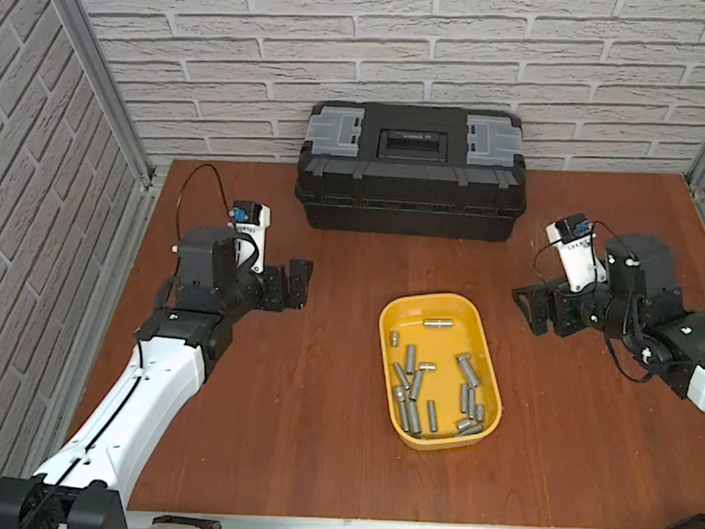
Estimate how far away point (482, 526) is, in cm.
81.8
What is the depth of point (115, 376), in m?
0.946
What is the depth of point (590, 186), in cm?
122.0
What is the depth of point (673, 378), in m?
0.577
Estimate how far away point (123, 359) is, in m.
0.961
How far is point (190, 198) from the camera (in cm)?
119.2
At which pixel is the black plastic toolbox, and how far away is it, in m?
(374, 169), 1.006 m
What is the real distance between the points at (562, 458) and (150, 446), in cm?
60.7
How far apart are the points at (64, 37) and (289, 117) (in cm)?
40.5
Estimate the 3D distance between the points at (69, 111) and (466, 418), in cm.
83.5
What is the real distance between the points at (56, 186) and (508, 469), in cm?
84.6
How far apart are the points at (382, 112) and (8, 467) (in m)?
0.831
